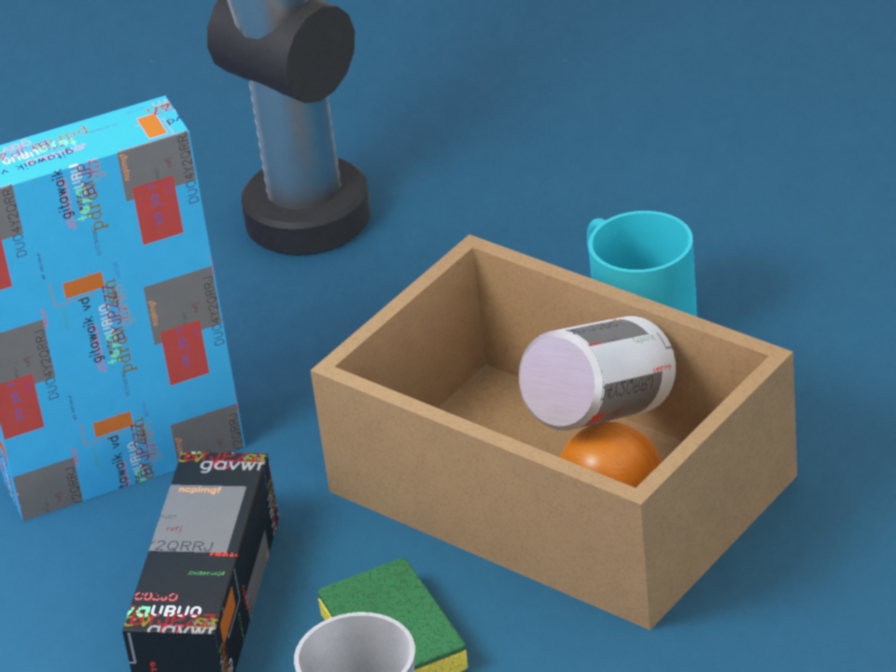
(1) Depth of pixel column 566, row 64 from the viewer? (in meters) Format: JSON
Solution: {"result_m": 2.79}
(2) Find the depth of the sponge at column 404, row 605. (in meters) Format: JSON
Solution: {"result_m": 2.19}
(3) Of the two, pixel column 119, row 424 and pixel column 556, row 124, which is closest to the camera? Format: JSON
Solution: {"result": "pixel column 119, row 424"}
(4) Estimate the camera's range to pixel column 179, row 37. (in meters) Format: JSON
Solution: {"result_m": 2.90}
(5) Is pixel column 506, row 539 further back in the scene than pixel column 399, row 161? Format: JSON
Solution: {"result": false}
